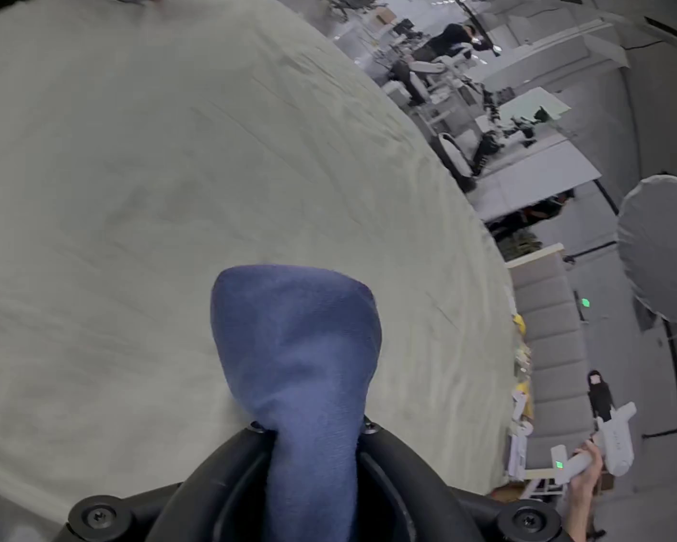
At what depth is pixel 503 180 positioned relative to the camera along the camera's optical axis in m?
3.08

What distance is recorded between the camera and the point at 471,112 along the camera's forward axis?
3383mm

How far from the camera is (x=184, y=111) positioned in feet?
0.81

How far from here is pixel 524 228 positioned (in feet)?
12.67

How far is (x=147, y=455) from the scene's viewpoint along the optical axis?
5.13 inches

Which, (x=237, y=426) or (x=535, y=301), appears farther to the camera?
(x=535, y=301)

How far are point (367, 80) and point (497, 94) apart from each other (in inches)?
213.97

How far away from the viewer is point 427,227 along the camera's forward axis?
2.085ft

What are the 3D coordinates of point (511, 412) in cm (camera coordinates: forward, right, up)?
(82.9, 68.1, -52.4)

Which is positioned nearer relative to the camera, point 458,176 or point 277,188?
point 277,188

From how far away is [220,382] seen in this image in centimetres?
19.4

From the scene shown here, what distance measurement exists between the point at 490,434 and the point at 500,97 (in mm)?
6075

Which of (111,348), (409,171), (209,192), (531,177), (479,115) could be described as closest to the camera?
(111,348)

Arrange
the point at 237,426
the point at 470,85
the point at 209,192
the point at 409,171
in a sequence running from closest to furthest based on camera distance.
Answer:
the point at 237,426 → the point at 209,192 → the point at 409,171 → the point at 470,85

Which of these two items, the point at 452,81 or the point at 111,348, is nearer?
the point at 111,348

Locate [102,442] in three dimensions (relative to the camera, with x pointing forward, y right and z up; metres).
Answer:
(0.111, -0.158, -0.113)

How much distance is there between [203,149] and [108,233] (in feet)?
0.46

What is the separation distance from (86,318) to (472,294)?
838 millimetres

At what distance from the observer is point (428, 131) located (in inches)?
137.48

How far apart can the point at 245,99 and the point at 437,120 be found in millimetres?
4309

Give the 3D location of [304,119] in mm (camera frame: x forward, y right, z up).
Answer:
(415, -53, 257)

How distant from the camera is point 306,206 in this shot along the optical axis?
0.34 m

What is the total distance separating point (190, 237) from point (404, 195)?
19.40 inches
